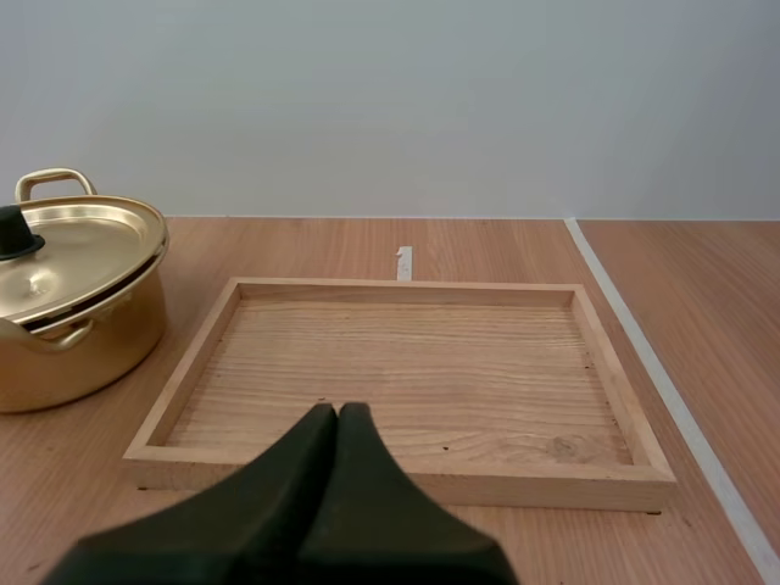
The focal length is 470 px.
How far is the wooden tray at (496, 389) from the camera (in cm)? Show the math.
Actual size: about 26.1 cm
Opposite edges: (169, 382), (636, 399)
Apparent size = sqrt((636 - 169)^2 + (399 - 382)^2) = 467 px
Distance from the camera = focal length * actual size / apparent size = 470 * 26.1 / 467 = 26.3 cm
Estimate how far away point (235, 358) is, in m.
0.305
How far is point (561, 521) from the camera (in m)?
0.224
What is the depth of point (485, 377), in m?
0.290
